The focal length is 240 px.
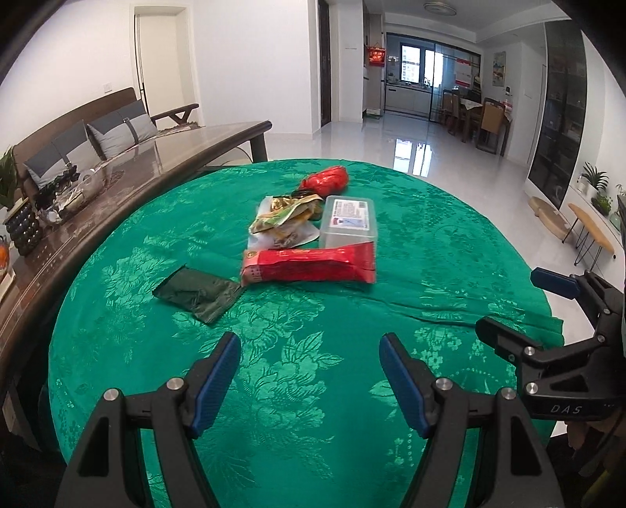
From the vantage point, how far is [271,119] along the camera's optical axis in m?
2.28

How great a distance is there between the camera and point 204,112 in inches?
91.92

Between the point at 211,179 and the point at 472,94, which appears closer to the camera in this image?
the point at 211,179

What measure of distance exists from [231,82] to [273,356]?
9.829 feet

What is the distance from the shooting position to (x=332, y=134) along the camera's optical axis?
100.64 inches

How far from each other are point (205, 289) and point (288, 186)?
258 millimetres

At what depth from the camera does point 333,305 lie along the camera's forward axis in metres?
0.21

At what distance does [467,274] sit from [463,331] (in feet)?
0.27

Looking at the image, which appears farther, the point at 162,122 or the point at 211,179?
the point at 162,122

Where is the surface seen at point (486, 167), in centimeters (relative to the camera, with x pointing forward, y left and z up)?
(203.6, -207.2, 119.5)

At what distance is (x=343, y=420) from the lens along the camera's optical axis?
0.14m

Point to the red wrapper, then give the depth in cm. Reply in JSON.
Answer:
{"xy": [308, 266], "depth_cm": 21.5}

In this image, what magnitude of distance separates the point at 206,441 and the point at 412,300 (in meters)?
0.21

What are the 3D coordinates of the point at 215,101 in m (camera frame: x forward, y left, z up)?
(2.205, 1.130, 2.046)

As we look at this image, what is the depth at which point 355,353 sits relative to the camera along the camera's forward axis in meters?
0.18

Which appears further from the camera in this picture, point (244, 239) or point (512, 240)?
point (512, 240)

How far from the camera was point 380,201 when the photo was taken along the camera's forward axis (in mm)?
349

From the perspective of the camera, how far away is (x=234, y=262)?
0.26 meters
